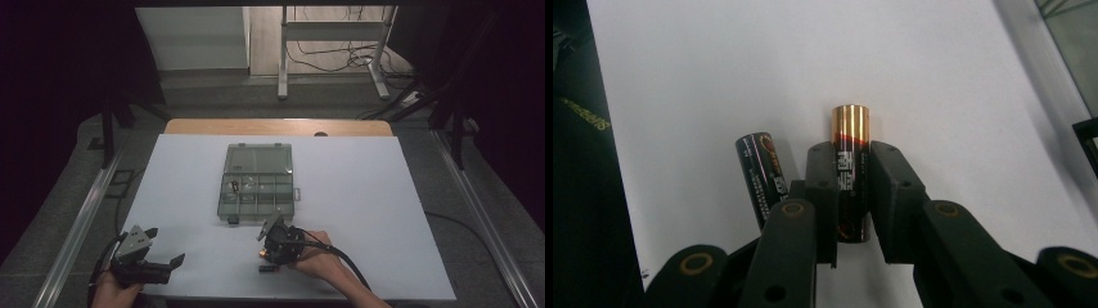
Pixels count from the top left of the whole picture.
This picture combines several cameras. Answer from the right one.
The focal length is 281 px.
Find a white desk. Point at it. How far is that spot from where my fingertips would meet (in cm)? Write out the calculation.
Where the fingertips would meet: pixel (847, 170), depth ~ 11.2 cm
White desk: pixel (712, 77), depth ~ 12.2 cm
Forward = object depth - fingertip depth = 12.2 - 11.2 = 1.0 cm
Right of the fingertips ~ -5.8 cm
Down from the fingertips ~ -4.0 cm
Distance = sqrt(forward**2 + right**2 + down**2) = sqrt(1.0**2 + (-5.8)**2 + (-4.0)**2) = 7.1 cm
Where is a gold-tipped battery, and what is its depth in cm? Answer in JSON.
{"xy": [850, 160], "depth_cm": 8.7}
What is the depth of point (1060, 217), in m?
0.105
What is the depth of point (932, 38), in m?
0.117
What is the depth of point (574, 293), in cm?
14.8
